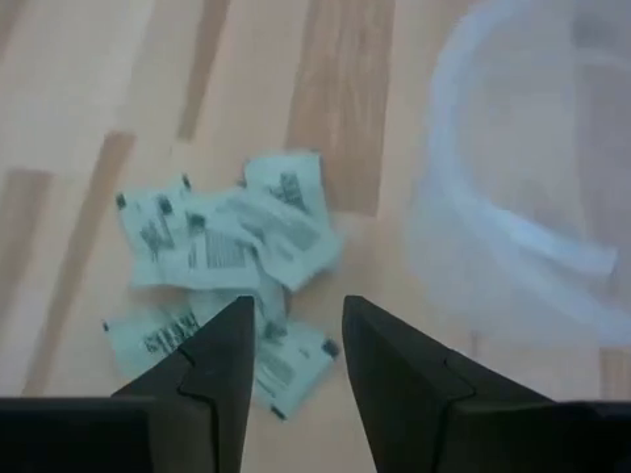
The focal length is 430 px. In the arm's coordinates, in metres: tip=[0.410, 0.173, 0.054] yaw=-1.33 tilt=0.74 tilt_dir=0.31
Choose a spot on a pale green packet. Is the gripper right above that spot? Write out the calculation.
Pale green packet: pixel (297, 355)
Where the gripper would land: (297, 344)
Offset right in the picture ≈ 0.000 m
Offset up in the picture ≈ -0.004 m
Picture right, in the arm's axes = (cos(yaw), sin(yaw)) = (cos(-1.33), sin(-1.33)) = (0.238, -0.971)
Picture up, in the arm's axes = (-sin(yaw), cos(yaw)) = (0.971, 0.238)
Move = offset right * picture right + offset up * picture up = 0.000 * (0.238, -0.971) + (-0.004) * (0.971, 0.238) = (-0.004, -0.001) m
Target = tip + move = (0.410, 0.173) + (-0.004, -0.001) = (0.406, 0.172) m
Length of the move = sqrt((-0.004)^2 + (-0.001)^2) = 0.004 m
Lined up (within 0.02 m)? 0.004 < 0.02, so yes
